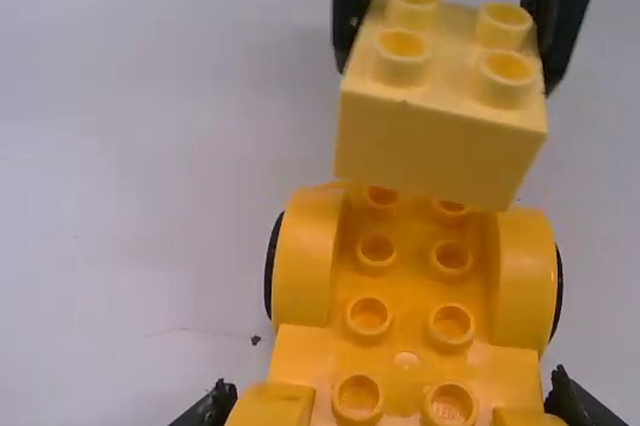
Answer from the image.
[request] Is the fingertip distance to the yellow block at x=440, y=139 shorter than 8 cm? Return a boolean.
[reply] true
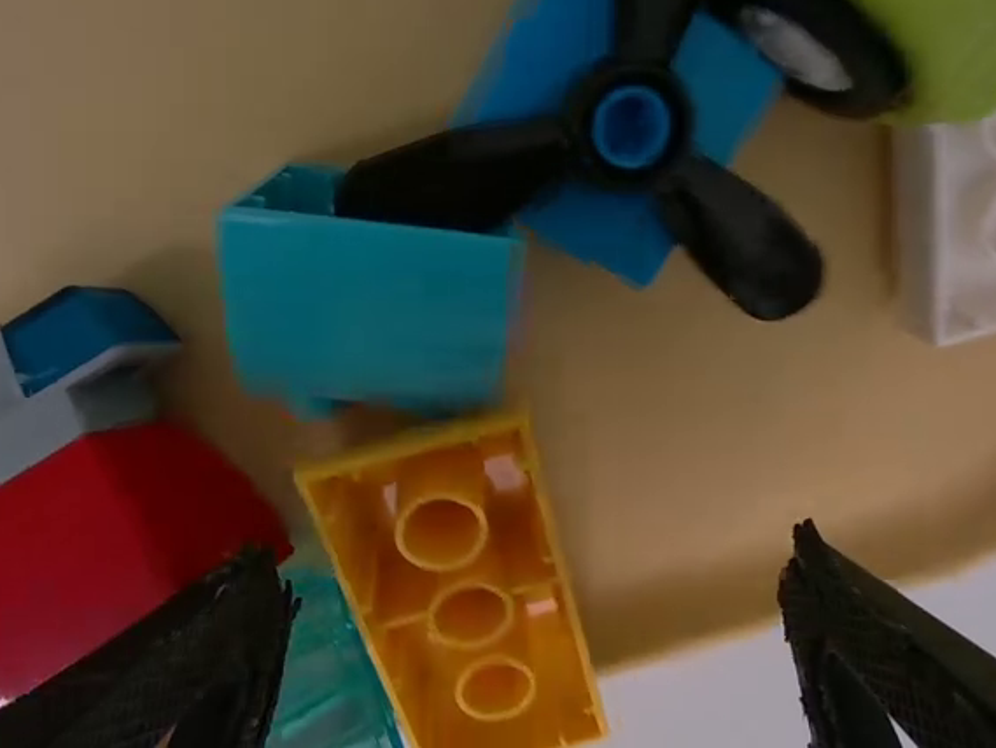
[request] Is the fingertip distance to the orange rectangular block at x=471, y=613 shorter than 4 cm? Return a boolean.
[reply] true
